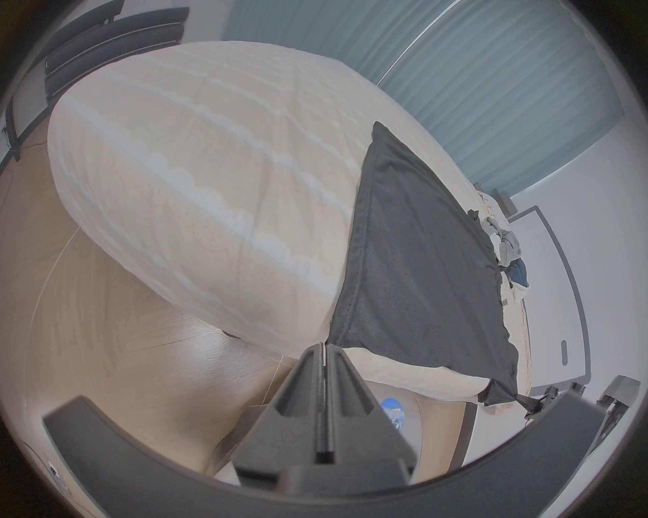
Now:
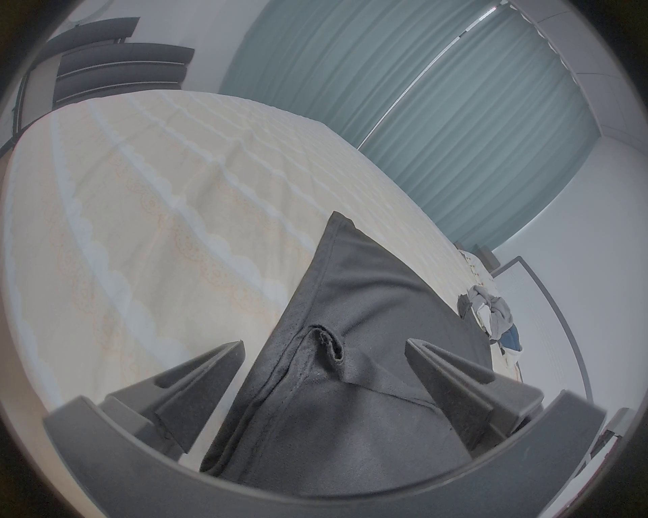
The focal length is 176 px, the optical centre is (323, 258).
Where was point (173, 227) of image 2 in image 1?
[286, 124]
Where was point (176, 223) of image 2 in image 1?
[286, 122]
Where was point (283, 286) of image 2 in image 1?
[355, 163]
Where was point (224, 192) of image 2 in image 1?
[303, 110]
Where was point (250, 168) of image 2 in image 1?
[310, 97]
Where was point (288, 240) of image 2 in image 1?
[350, 141]
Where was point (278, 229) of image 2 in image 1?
[343, 134]
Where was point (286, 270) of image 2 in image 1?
[354, 156]
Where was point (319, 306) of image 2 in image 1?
[378, 176]
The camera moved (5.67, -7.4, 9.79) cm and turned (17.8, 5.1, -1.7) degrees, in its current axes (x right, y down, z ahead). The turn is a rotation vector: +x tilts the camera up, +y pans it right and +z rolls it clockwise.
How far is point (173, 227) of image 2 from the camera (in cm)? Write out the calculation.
Same point in image 1: (286, 124)
Lens distortion: too large to triangulate
Depth by eye ~ 10.6 cm
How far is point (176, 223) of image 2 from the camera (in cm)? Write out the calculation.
Same point in image 1: (286, 122)
Lens distortion: too large to triangulate
Depth by eye ~ 10.9 cm
